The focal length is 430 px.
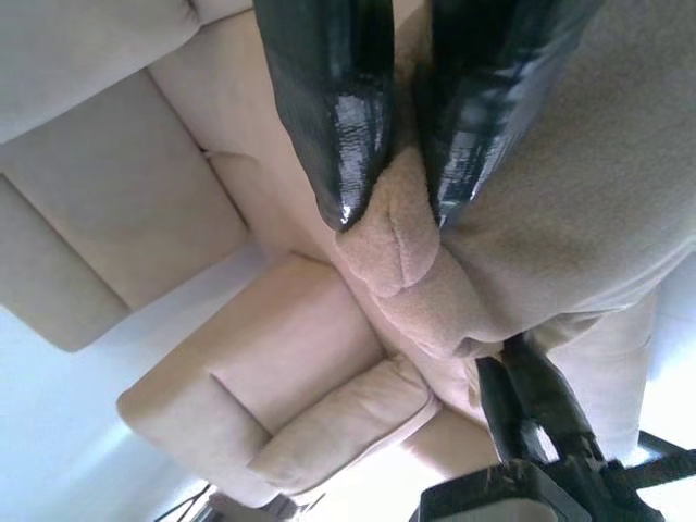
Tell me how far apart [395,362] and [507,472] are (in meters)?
1.001

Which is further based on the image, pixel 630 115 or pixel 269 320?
pixel 269 320

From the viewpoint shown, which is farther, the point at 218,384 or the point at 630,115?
the point at 218,384

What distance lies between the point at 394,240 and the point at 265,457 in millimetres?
1138

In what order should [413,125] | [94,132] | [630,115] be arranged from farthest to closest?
[94,132]
[630,115]
[413,125]

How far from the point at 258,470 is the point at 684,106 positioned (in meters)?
1.163

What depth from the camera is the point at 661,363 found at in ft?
3.395

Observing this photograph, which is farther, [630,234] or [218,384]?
[218,384]

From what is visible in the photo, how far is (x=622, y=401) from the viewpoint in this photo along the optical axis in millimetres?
853

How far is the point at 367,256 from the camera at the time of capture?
7.9 centimetres

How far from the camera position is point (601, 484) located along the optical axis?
14.8cm

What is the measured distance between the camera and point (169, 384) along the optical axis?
95.6cm

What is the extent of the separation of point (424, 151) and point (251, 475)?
123.2 centimetres

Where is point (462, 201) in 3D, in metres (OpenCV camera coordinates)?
(0.020, -0.011, 0.074)

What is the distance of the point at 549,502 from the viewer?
11.9 centimetres

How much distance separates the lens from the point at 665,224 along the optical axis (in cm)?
11.4

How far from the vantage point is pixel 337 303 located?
103.5 centimetres

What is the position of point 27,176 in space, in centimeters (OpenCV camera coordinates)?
(-68.0, -19.1, 91.7)

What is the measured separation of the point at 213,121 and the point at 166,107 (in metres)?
0.159

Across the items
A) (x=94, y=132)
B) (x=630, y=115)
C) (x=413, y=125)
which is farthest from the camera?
(x=94, y=132)

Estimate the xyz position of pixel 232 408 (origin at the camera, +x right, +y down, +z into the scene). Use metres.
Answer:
(-0.274, 0.341, 1.034)

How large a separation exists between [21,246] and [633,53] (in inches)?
46.05

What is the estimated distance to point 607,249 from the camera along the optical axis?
11.6 cm
